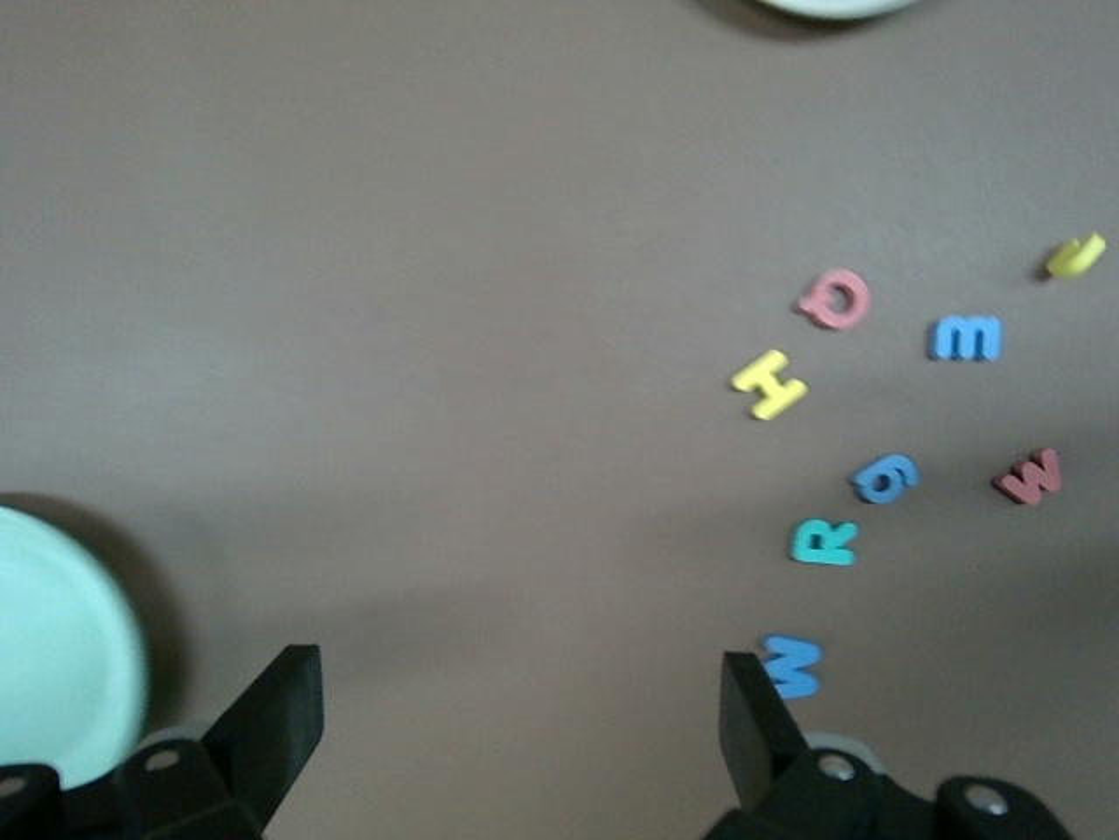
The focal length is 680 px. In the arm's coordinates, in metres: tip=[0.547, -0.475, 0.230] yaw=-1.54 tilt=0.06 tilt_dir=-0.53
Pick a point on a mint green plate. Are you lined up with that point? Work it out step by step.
Mint green plate: at (72, 637)
Where the gripper would land: (535, 519)
Offset right in the picture ≈ -0.270 m
Offset up in the picture ≈ -0.062 m
Picture right, in the arm's axes = (cos(yaw), sin(yaw)) = (cos(-1.54), sin(-1.54)) = (0.031, -1.000)
Picture up, in the arm's axes = (-sin(yaw), cos(yaw)) = (1.000, 0.031)
Move = offset right × picture right + offset up × picture up = -0.270 × (0.031, -1.000) + (-0.062) × (1.000, 0.031) = (-0.070, 0.268) m
New position = tip + move = (0.547, -0.475) + (-0.070, 0.268) = (0.477, -0.207) m
Distance to move = √((-0.070)² + 0.268²) = 0.277 m
Lined up (within 0.02 m)? 0.277 ≥ 0.02, so no
